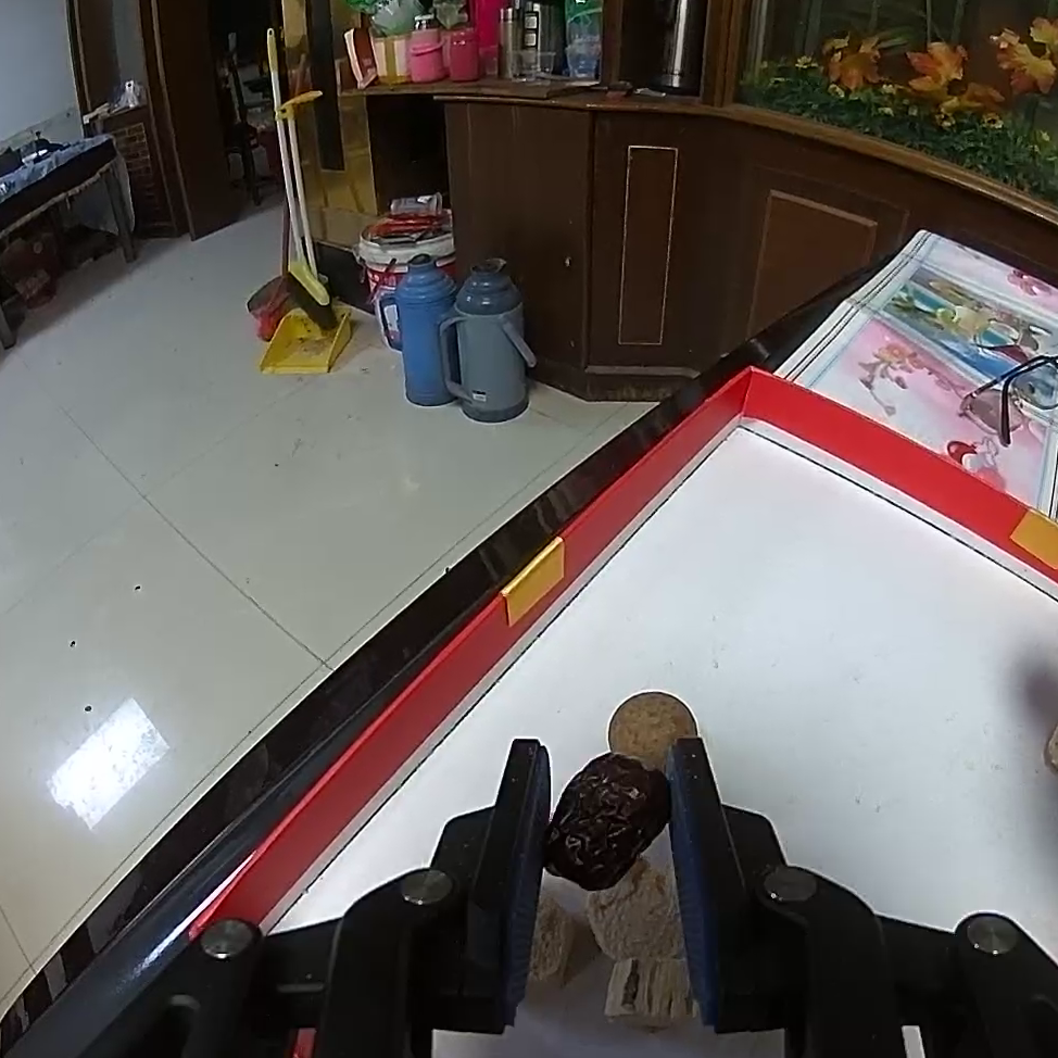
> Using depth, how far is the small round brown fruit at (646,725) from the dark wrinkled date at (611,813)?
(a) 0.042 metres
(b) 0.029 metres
(a) 0.042 metres
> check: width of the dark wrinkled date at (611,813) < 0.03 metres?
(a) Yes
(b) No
(a) Yes
